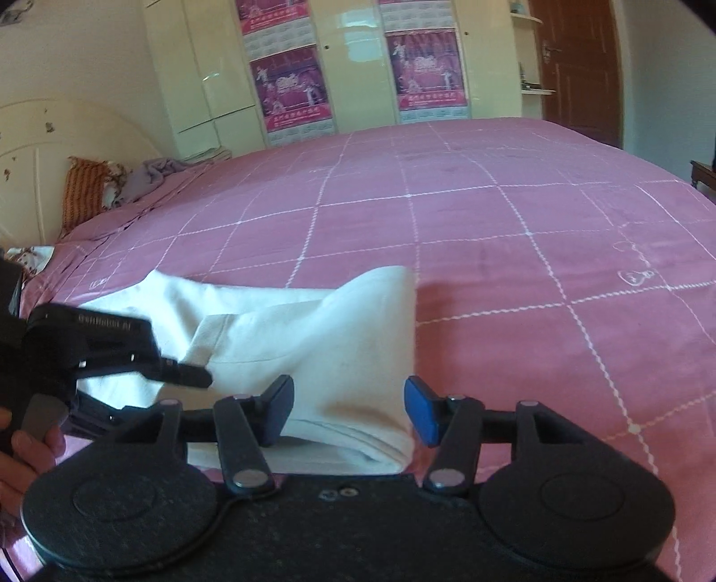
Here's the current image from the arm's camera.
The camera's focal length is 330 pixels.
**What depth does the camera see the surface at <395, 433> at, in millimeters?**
163 millimeters

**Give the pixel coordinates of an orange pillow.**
<85, 188>

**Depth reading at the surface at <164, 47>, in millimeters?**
1330 millimeters

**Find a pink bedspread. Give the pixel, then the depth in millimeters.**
<492, 233>, 401 millimeters

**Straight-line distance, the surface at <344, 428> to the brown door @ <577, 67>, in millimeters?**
2840 millimeters

